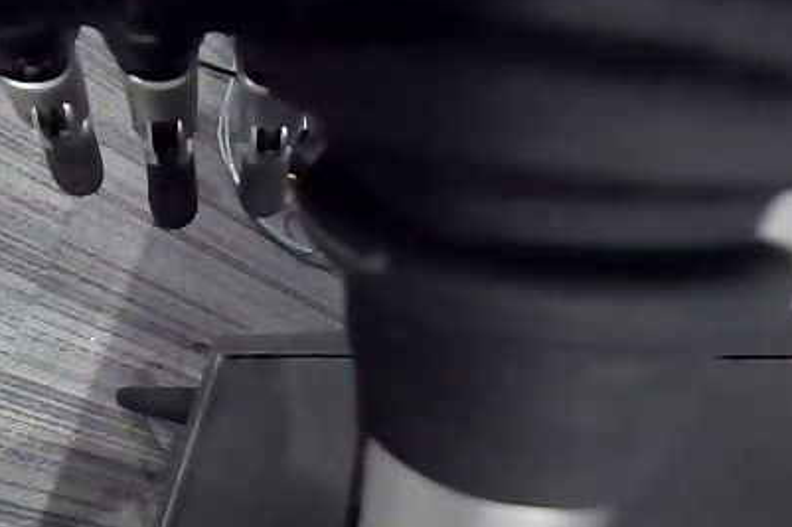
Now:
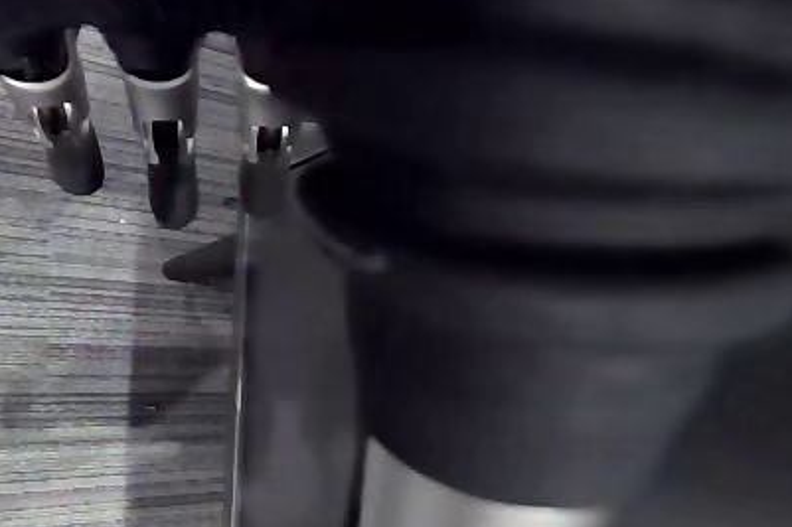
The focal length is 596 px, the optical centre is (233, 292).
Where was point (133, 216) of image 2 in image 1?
[104, 336]
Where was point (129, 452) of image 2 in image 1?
out of view
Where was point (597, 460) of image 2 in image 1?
on the gripper
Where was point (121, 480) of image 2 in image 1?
out of view
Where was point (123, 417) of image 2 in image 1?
out of view
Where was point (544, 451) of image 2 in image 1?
on the gripper
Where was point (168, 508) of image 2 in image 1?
out of view
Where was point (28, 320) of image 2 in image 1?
out of view
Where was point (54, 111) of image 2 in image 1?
on the gripper
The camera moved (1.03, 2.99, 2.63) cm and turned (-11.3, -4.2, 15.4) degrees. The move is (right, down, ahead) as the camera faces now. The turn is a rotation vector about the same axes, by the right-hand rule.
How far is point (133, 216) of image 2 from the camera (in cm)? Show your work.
Match in image 1: (104, 336)
Lens distortion: small
With the camera's turn undone = (104, 336) rotated by (11.3, 4.2, -15.4) degrees = (149, 246)
Disparity in y = 246 − 216 = 30 px
Pixels from centre = 246 − 292 = -46 px
Depth = (focal length × move down − pixels from centre × move ahead) ÷ disparity = (596 × 2.99 − (-46) × 2.63) ÷ 30 = (1782.04 − (-120.98)) ÷ 30 = 1903.02 ÷ 30 = 63.4 cm
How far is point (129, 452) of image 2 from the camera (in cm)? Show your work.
Match in image 1: out of view, so can't triangulate
Depth by eye ≈ 61.9 cm
